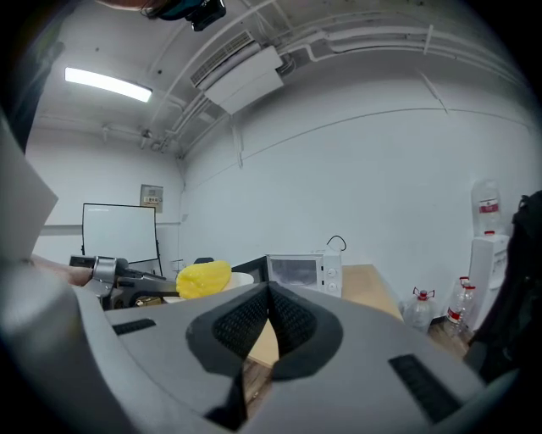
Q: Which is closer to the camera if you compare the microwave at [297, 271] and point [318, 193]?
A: The microwave at [297, 271], by the look of it.
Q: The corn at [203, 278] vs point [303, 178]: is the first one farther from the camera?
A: no
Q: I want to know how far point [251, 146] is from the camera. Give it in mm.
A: It's 1489 millimeters away.
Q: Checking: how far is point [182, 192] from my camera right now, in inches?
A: Close to 91.3 inches.
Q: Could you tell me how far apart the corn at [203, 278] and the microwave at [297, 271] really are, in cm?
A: I'd say 55.9 centimeters.
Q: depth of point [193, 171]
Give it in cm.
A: I'd say 218.8 centimeters.
